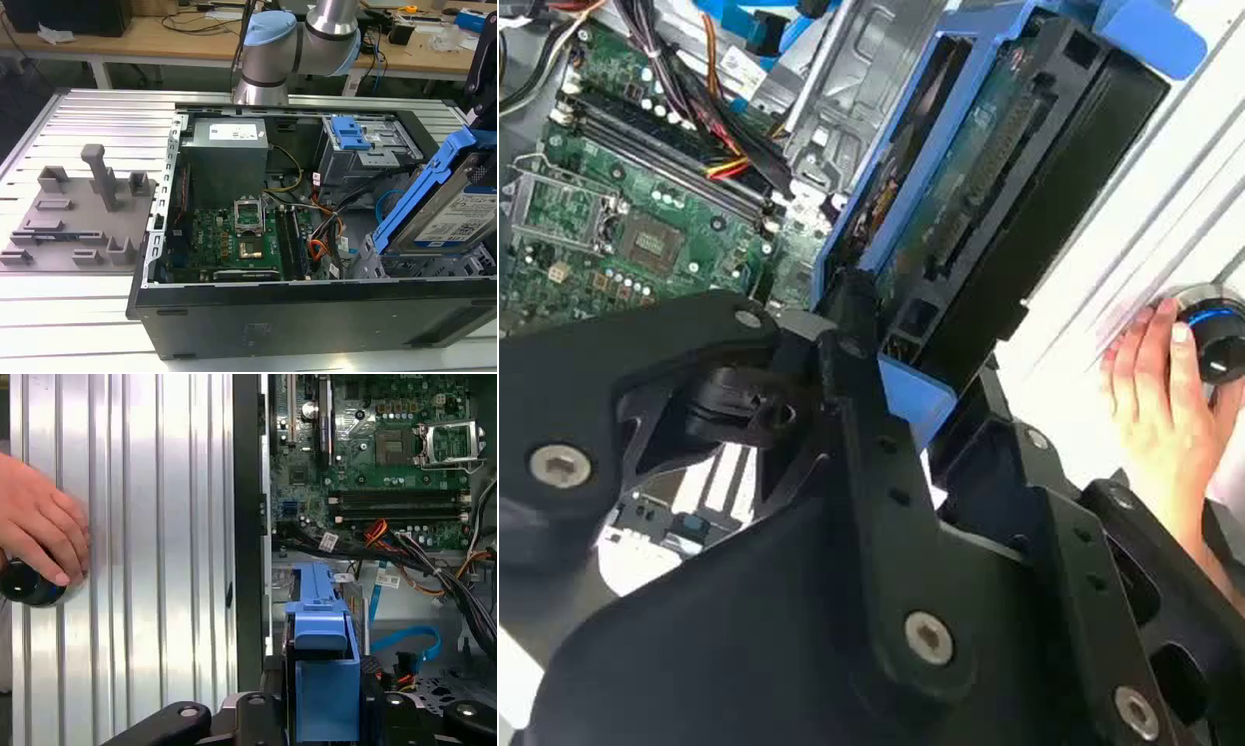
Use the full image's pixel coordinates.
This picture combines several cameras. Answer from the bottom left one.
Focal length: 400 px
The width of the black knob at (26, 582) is 3.4 cm.
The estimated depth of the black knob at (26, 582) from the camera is 40.8 cm.
